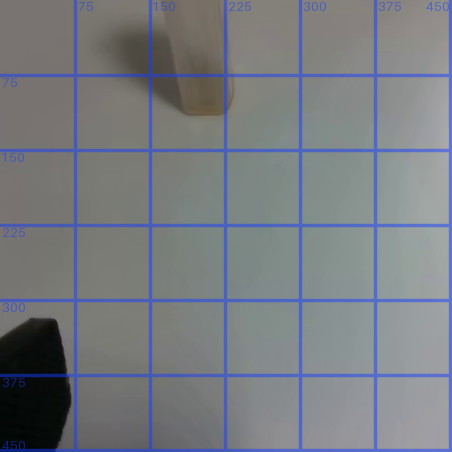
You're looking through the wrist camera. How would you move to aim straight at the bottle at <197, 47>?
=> Left 77 mm, up 29 mm.
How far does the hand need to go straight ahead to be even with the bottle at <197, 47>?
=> 361 mm.
